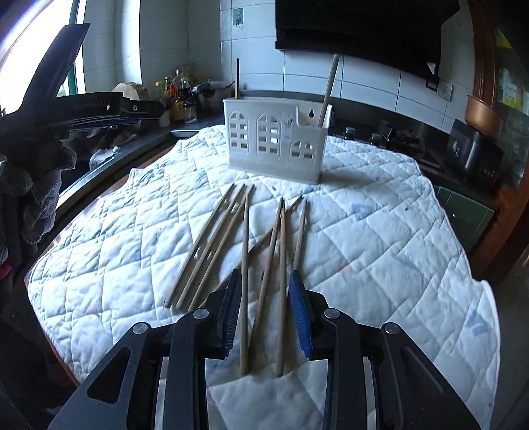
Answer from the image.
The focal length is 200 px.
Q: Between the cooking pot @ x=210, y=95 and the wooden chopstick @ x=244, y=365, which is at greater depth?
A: The cooking pot.
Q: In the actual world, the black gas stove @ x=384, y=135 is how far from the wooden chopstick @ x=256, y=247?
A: Around 84.8 centimetres.
